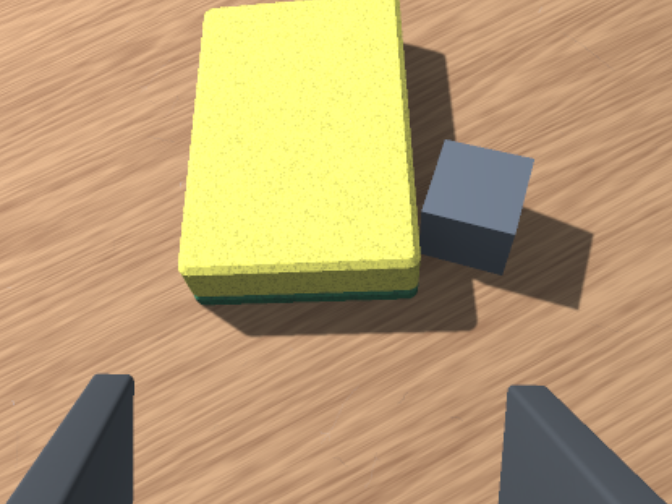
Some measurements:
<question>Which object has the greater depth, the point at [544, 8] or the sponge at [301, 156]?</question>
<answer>point at [544, 8]</answer>
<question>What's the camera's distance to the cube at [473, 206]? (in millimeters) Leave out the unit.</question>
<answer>213</answer>
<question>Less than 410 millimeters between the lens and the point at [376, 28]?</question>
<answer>yes</answer>
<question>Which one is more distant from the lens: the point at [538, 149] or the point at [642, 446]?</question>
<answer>point at [538, 149]</answer>
